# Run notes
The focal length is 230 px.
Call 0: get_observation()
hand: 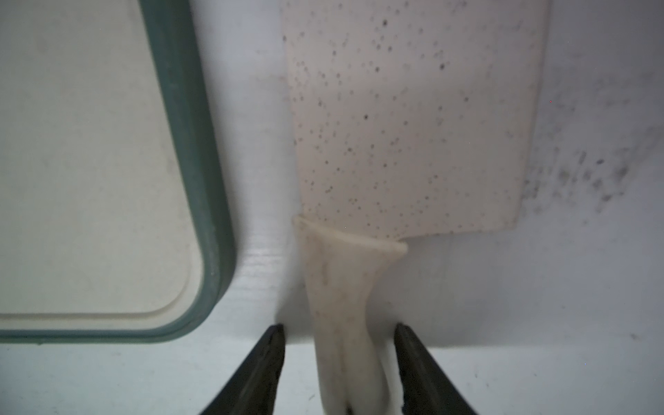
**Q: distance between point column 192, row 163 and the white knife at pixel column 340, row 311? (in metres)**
0.064

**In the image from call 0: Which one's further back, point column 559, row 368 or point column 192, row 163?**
point column 559, row 368

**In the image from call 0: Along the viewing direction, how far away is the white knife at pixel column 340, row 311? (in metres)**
0.077

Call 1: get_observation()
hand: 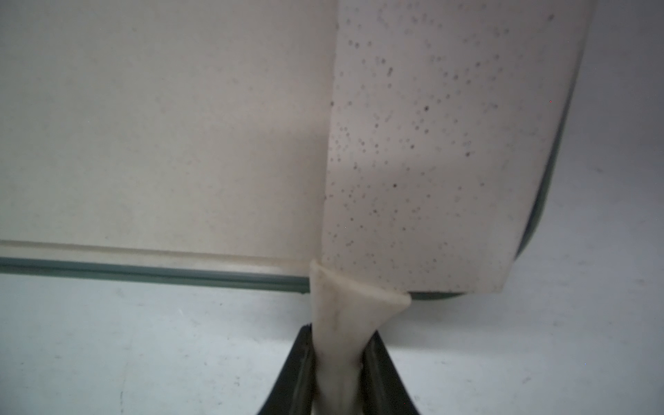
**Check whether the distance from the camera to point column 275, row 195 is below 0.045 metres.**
Nope

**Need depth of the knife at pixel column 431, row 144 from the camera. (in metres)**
0.072

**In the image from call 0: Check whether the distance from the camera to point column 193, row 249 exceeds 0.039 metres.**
Yep

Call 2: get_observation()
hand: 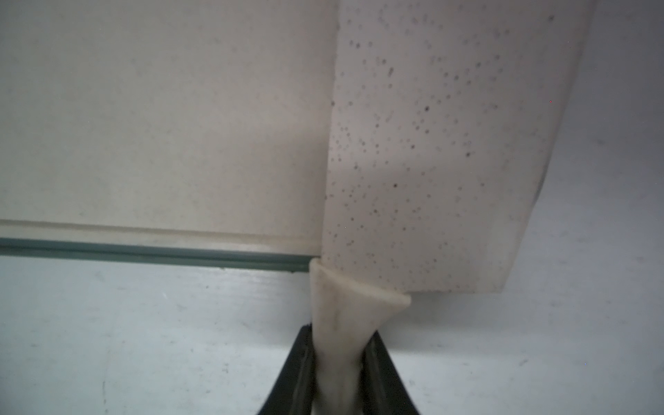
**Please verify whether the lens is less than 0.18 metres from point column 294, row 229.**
Yep

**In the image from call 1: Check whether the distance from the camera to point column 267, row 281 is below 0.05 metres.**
Nope

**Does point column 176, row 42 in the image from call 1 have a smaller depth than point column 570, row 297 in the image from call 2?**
Yep

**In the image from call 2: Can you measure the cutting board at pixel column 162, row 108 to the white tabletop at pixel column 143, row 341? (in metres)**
0.095

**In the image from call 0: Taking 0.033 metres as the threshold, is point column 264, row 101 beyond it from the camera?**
Yep

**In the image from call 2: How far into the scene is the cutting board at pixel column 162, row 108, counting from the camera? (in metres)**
0.074

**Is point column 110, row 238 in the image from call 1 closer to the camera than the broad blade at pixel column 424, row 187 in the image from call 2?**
Nope

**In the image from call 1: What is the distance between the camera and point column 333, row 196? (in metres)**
0.073

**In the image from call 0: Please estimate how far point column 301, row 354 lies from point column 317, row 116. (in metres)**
0.090

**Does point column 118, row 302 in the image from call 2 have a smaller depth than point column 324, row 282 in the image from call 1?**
Nope

